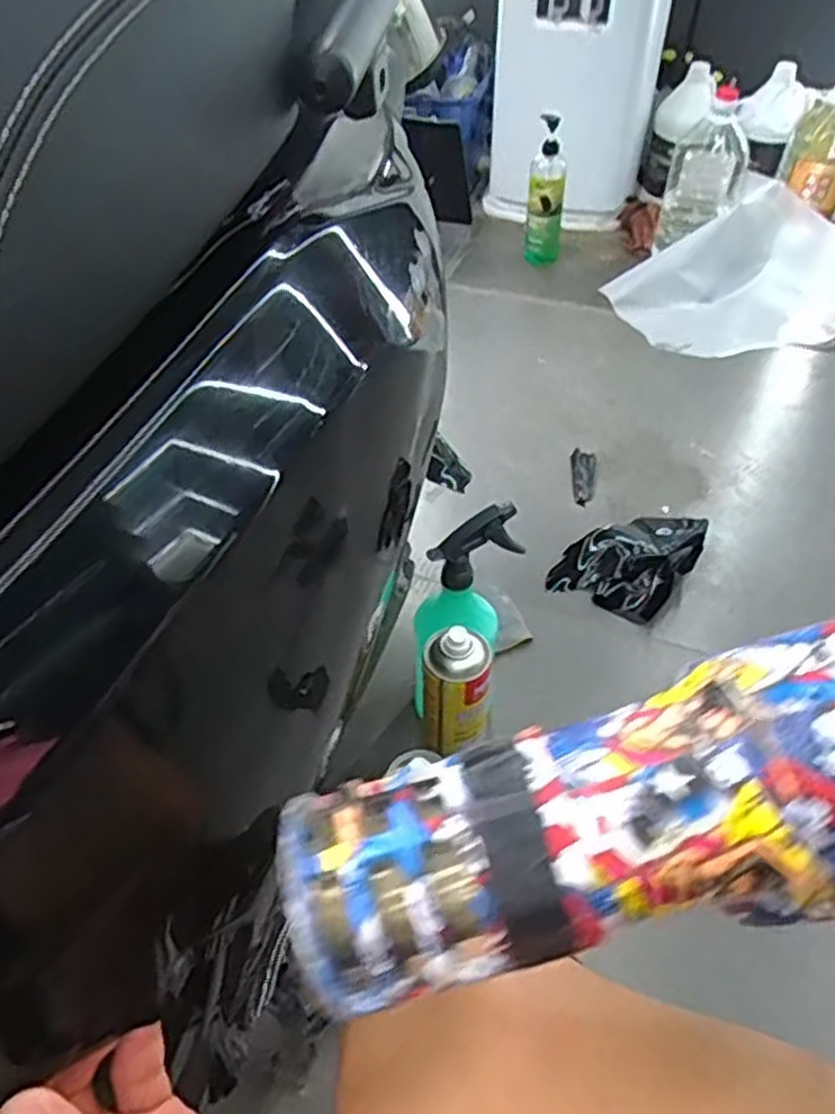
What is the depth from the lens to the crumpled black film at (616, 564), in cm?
113.2
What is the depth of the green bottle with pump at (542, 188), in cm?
167.7
